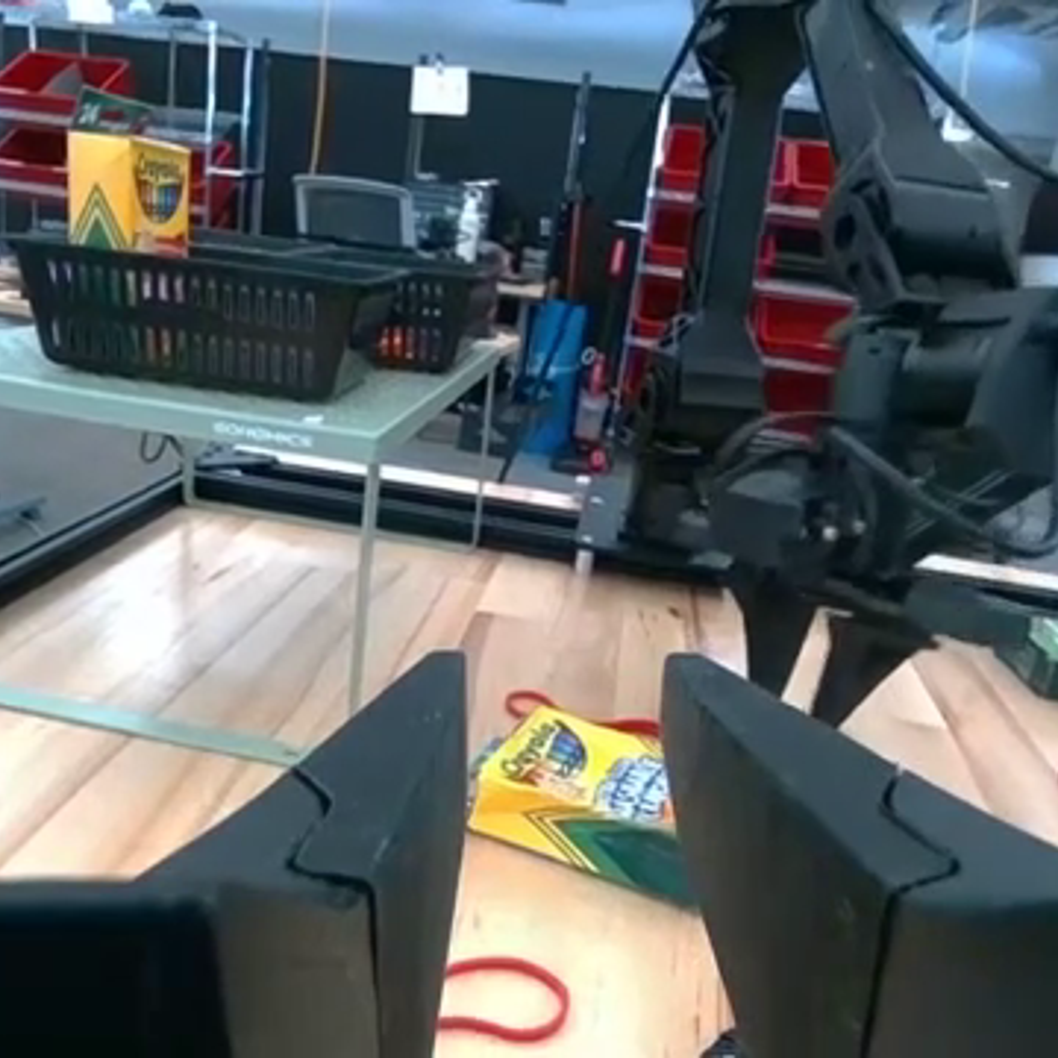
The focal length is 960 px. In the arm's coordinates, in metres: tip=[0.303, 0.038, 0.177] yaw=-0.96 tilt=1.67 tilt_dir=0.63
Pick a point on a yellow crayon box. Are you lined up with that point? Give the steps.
Yellow crayon box: pixel (571, 794)
Where the gripper would land, going straight down: below the picture
Offset right in the picture ~ 0.037 m
Offset up in the picture ~ 0.241 m
Picture right, in the arm's axes = (cos(yaw), sin(yaw)) = (cos(-0.96), sin(-0.96)) = (0.574, -0.819)
Picture up, in the arm's axes = (-sin(yaw), cos(yaw)) = (0.819, 0.574)
Move = offset right * picture right + offset up * picture up = 0.037 * (0.574, -0.819) + 0.241 * (0.819, 0.574) = (0.219, 0.108) m
Target = tip + move = (0.303, 0.038) + (0.219, 0.108) = (0.522, 0.146) m
Distance to move = sqrt(0.219**2 + 0.108**2) = 0.244 m
Lined up (within 0.02 m)? 0.244 >= 0.02, so no
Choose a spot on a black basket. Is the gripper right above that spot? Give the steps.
Black basket: pixel (218, 321)
Where the gripper would land, going straight down: below the picture
Offset right in the picture ~ -0.125 m
Offset up in the picture ~ 0.300 m
Picture right, in the arm's axes = (cos(yaw), sin(yaw)) = (cos(-0.96), sin(-0.96)) = (0.574, -0.819)
Picture up, in the arm's axes = (-sin(yaw), cos(yaw)) = (0.819, 0.574)
Move = offset right * picture right + offset up * picture up = -0.125 * (0.574, -0.819) + 0.300 * (0.819, 0.574) = (0.174, 0.275) m
Target = tip + move = (0.303, 0.038) + (0.174, 0.275) = (0.477, 0.313) m
Distance to move = sqrt(0.174**2 + 0.275**2) = 0.325 m
Lined up (within 0.02 m)? 0.325 >= 0.02, so no
